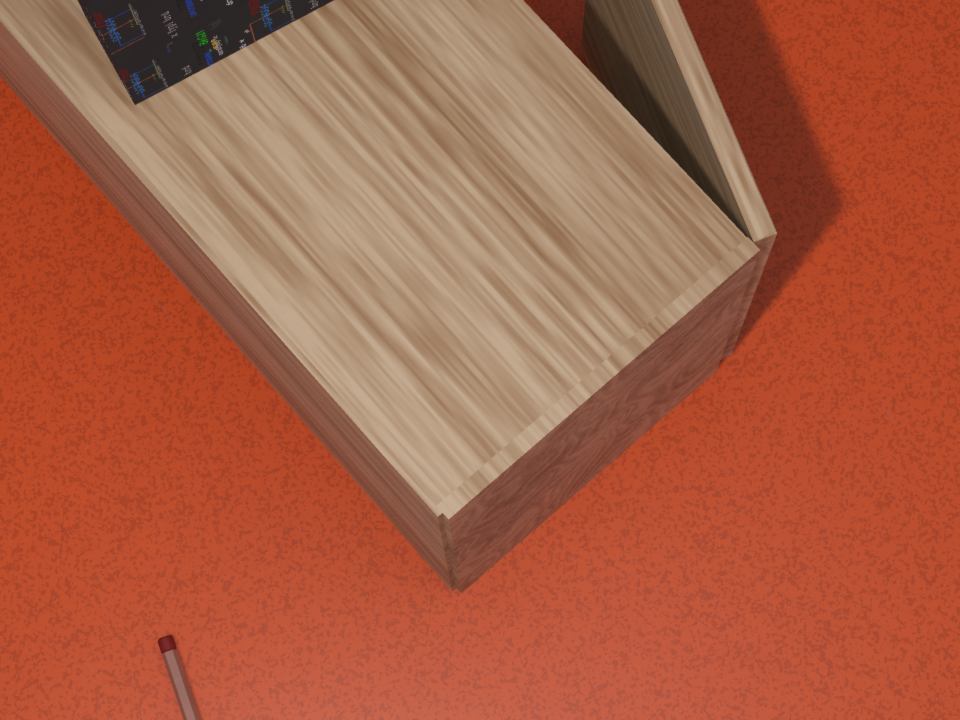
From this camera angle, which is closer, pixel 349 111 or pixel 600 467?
pixel 349 111

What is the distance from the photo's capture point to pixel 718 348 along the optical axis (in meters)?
1.505

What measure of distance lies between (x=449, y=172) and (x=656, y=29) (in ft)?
0.492

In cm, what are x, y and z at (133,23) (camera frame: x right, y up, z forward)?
(-17.9, 17.4, 122.9)

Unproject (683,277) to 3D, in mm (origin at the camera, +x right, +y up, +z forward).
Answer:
(111, 45, 1300)

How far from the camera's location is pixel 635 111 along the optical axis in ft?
4.988

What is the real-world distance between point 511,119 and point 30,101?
40.7 cm

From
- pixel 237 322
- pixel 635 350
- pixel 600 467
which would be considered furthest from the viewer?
pixel 600 467

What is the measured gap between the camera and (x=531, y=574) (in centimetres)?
156.0

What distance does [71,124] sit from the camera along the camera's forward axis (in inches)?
56.53

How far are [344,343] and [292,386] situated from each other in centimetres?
16.6

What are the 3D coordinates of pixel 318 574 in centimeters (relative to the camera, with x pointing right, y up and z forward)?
(-10.6, -14.1, 156.2)

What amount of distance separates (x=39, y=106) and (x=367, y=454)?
363mm

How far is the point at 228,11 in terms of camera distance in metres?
1.278

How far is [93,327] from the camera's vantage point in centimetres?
160.3

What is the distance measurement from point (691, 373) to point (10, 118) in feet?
1.665

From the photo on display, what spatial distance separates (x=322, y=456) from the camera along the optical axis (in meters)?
1.580

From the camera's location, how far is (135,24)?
123.2cm

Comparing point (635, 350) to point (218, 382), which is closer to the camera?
point (635, 350)

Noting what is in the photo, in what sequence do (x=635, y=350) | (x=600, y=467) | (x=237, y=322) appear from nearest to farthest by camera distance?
(x=635, y=350), (x=237, y=322), (x=600, y=467)

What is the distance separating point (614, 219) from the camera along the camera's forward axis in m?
1.309

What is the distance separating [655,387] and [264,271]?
27.0cm
